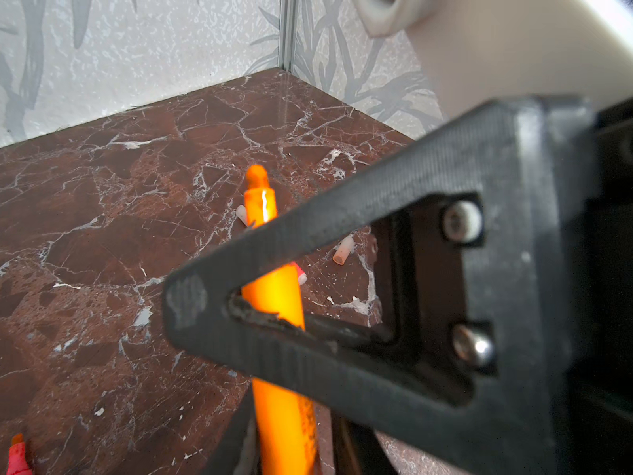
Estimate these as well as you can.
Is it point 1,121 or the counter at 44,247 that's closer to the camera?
counter at 44,247
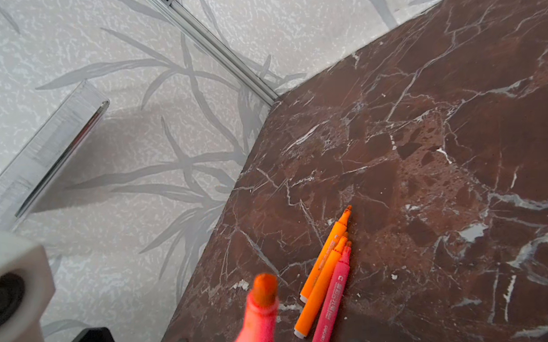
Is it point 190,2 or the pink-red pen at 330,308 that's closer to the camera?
pink-red pen at 330,308
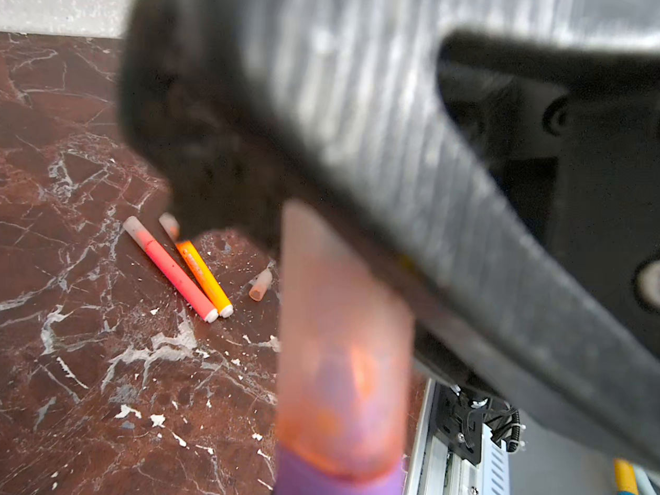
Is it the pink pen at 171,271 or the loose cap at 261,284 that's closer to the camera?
pink pen
